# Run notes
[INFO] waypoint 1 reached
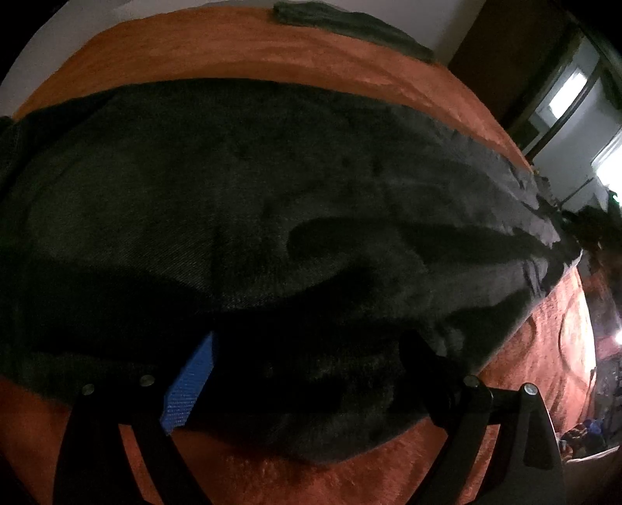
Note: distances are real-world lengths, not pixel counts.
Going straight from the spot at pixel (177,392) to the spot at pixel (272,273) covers 69 millimeters.
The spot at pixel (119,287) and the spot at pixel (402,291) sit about 150 millimeters from each other.
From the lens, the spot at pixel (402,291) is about 128 millimeters away.
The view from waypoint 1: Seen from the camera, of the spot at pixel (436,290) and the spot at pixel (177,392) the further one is the spot at pixel (436,290).
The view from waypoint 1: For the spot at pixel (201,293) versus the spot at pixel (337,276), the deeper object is the spot at pixel (337,276).
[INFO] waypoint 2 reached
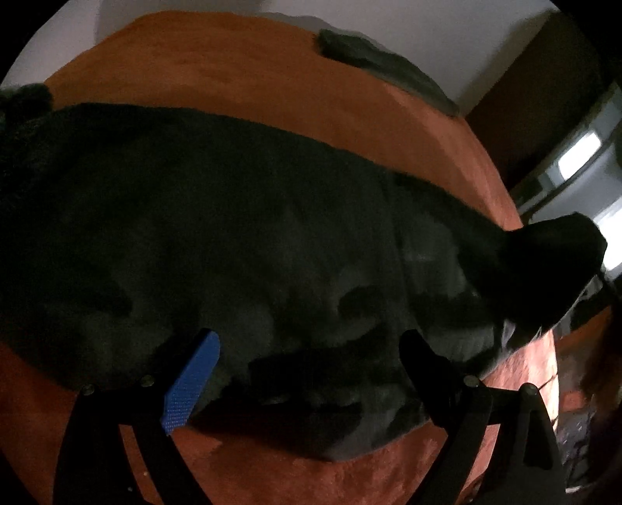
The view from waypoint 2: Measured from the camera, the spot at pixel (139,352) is 111 millimeters away.
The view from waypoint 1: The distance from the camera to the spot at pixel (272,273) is 114 millimeters.
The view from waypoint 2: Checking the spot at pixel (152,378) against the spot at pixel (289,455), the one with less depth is the spot at pixel (152,378).
